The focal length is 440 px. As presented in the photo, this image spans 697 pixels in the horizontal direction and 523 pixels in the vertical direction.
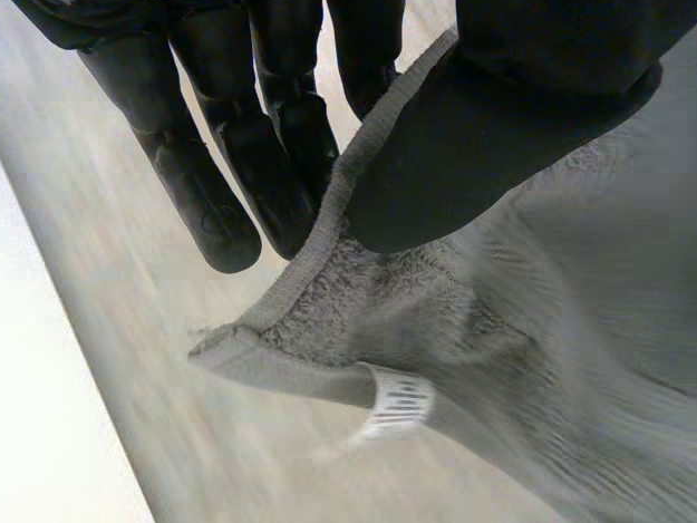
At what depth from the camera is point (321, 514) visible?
18.99 inches

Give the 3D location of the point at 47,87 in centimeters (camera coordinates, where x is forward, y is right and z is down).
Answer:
(56.6, -39.1, -22.6)

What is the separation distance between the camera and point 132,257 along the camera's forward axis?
53.0cm

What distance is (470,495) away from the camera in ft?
1.568

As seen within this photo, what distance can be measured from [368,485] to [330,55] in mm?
521

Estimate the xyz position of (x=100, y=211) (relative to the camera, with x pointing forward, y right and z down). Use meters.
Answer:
(0.539, -0.306, -0.062)

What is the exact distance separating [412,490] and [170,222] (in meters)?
0.421

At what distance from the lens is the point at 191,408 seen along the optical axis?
0.503m

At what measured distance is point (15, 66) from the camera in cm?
57.1

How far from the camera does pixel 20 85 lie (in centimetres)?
56.7

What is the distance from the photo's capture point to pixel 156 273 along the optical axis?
52.5 centimetres

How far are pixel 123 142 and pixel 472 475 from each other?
57.6 cm

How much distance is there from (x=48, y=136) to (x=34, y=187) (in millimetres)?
69

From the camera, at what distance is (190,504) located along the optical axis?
1.607ft

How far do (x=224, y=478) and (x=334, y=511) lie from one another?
0.129 meters

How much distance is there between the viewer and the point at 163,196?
21.14 inches

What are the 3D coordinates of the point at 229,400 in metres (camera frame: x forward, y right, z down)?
(0.503, -0.138, 0.161)

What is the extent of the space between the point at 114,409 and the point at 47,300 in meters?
0.157
